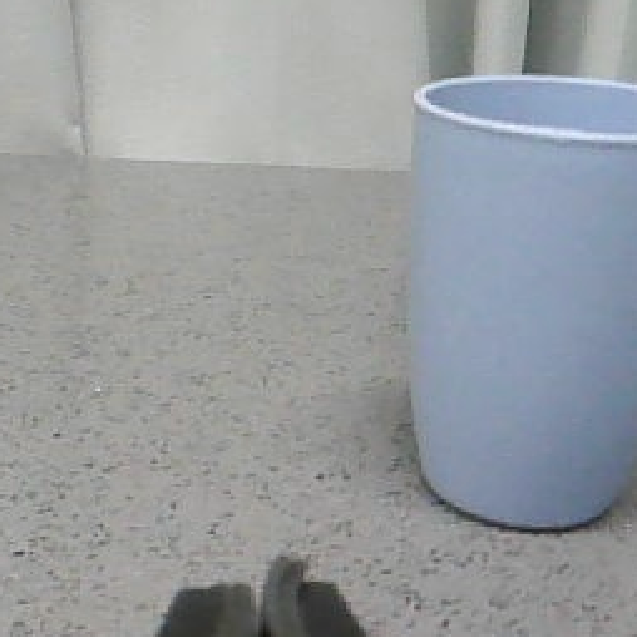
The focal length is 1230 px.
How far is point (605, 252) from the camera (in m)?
0.277
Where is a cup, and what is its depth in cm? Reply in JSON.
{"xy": [565, 191], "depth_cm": 27.1}
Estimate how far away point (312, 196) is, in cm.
61.7
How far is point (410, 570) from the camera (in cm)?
30.0
